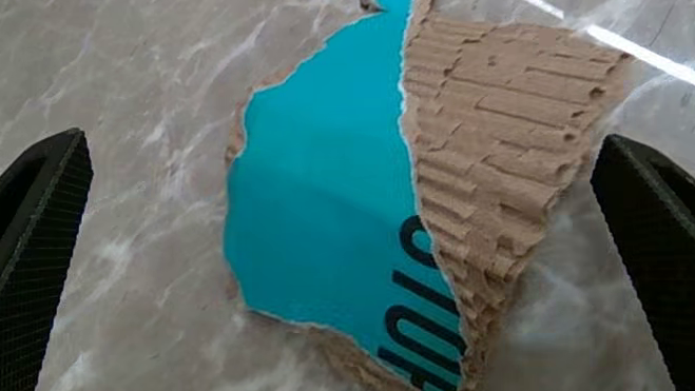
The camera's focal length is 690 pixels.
depth at the spot at (115, 192)	9 inches.
the spot at (116, 326) distance from lens	8 inches.
farther of the spot at (213, 39) and the spot at (537, 364)	The spot at (213, 39).
depth to the spot at (570, 310)	6 inches.
the spot at (508, 210) z-depth	6 inches.
the spot at (616, 284) range from camera	6 inches.
point-to-point distance the spot at (213, 39)–the spot at (616, 284)	6 inches.
